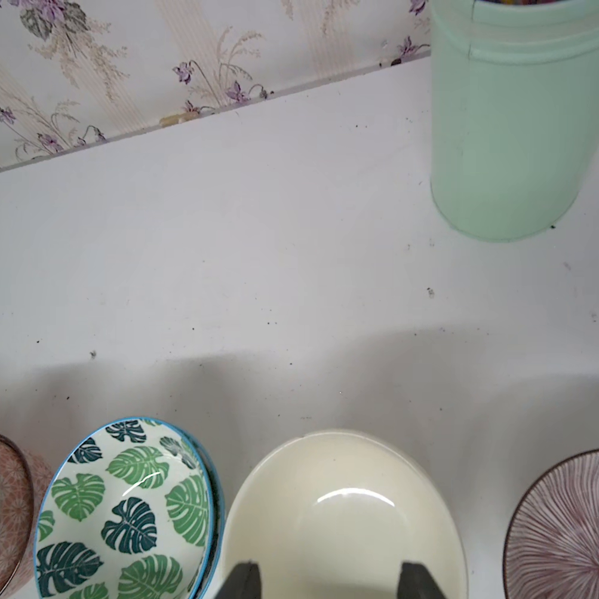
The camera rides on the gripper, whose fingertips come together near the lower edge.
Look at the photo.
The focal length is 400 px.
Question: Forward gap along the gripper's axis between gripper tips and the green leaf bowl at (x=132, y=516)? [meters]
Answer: 0.142 meters

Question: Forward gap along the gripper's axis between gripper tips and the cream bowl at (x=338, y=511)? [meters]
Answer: 0.109 meters

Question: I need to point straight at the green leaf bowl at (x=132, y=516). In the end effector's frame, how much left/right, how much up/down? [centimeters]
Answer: 13.5 centimeters left, 13.3 centimeters down

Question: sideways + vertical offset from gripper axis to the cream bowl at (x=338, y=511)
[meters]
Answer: 0.009 meters right, 0.093 meters down

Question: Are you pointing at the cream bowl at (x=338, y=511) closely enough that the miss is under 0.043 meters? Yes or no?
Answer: No

